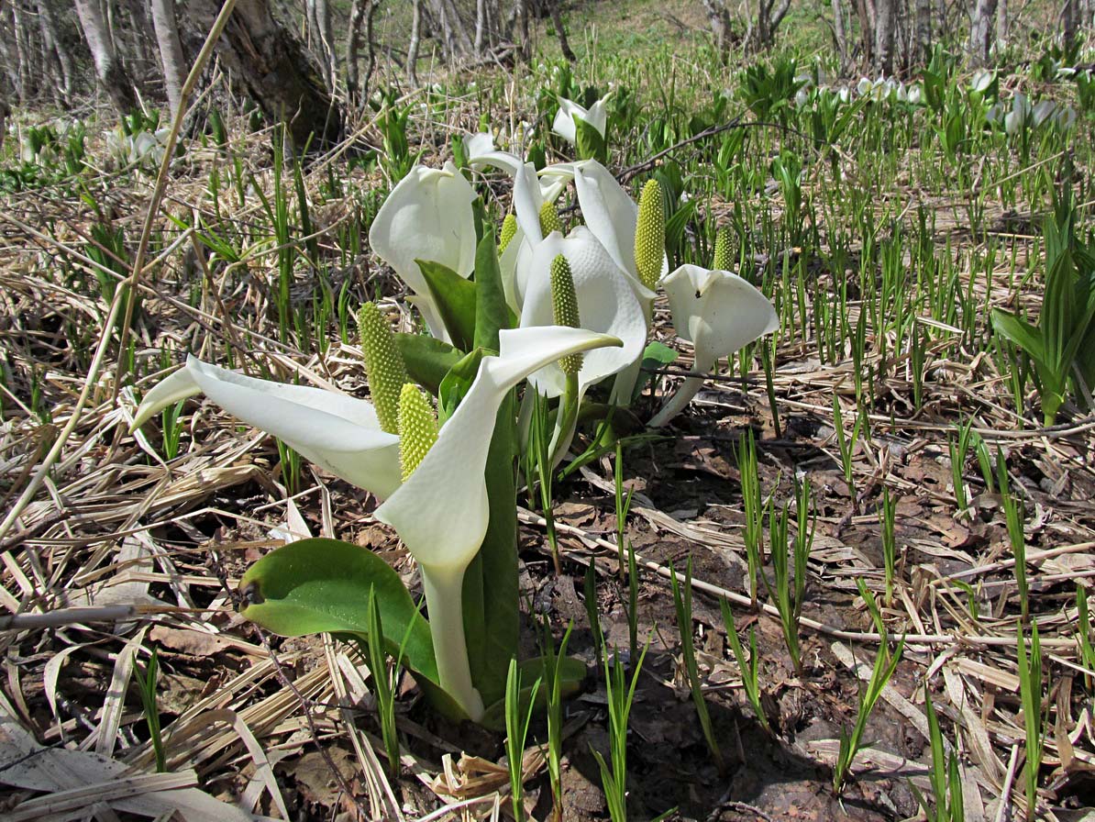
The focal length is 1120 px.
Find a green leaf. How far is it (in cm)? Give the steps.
Pixel: (337, 597)
Opposite edges: (248, 569), (428, 630)
Size in the image = sqrt((428 - 248)**2 + (630 - 569)**2) = 190 px
Real size ~ 9.7 cm
Distance = focal length * real size / size in the image = 1120 * 9.7 / 190 = 57.2 cm
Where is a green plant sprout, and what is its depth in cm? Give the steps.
Pixel: (689, 658)
Opposite edges: (671, 563), (720, 772)
Size in the image = sqrt((720 - 671)**2 + (772 - 563)**2) = 215 px
Real size ~ 11.4 cm
Distance = focal length * real size / size in the image = 1120 * 11.4 / 215 = 59.4 cm
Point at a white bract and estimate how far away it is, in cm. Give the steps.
Pixel: (461, 494)
Opposite edges: (445, 691), (514, 328)
Size in the image = sqrt((514 - 445)**2 + (691 - 328)**2) = 369 px
Real size ~ 15.7 cm
Distance = focal length * real size / size in the image = 1120 * 15.7 / 369 = 47.7 cm
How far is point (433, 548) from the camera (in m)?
0.506
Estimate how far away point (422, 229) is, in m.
0.796
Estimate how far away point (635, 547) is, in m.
0.786
